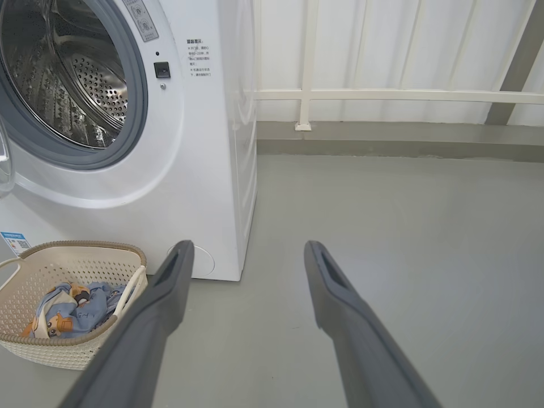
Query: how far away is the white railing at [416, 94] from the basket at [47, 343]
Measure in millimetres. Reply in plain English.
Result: About 1316mm.
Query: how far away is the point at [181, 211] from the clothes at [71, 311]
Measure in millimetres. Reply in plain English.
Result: About 252mm.
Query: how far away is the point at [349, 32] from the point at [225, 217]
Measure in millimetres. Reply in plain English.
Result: About 936mm.
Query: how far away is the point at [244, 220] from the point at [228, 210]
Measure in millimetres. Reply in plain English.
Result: About 139mm.
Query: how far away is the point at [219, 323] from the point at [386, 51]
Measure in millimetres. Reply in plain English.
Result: About 1109mm.
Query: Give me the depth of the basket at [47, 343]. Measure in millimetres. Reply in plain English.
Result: Somewhere near 358mm.
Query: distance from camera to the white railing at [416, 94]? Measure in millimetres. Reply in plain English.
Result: Somewhere near 1136mm.
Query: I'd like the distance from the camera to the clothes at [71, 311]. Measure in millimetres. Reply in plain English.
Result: Its depth is about 441mm.
